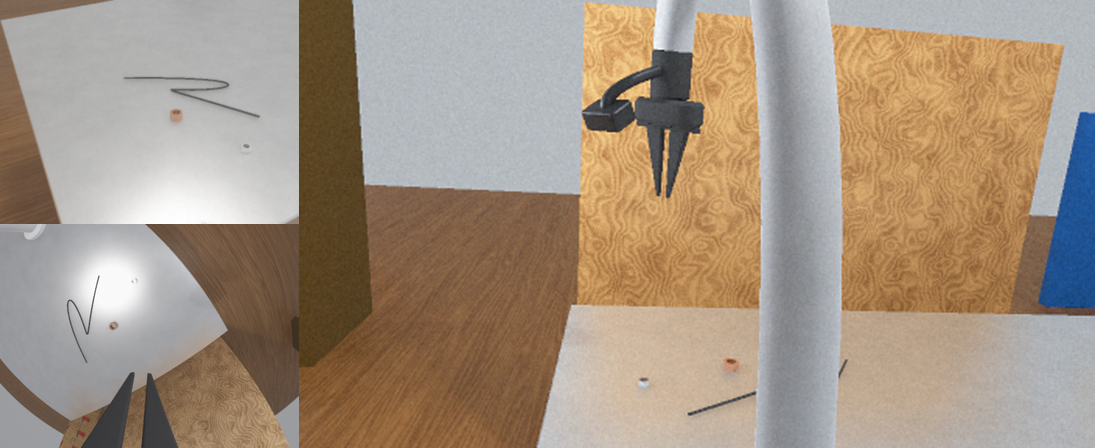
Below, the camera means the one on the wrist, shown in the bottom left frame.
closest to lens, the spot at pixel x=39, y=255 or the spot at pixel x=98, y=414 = spot at pixel x=39, y=255
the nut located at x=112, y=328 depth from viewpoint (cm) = 34.2
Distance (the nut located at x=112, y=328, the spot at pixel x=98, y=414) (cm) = 161.0
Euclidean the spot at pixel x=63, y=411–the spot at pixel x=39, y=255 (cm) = 80.9
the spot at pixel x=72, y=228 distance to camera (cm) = 22.2
